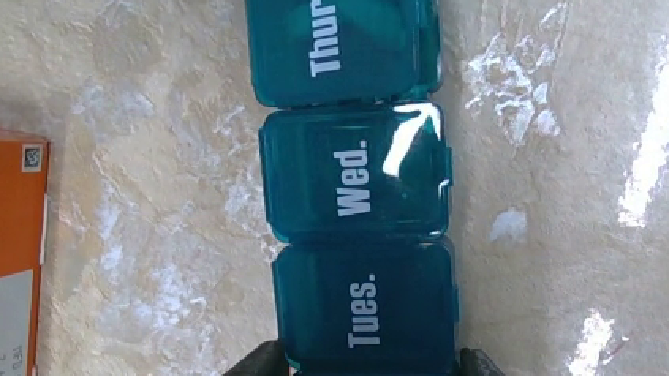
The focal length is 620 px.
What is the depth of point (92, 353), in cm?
17.0
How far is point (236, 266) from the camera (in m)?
0.159
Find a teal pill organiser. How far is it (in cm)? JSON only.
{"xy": [364, 270], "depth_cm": 13.0}
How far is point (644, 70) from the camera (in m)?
0.138
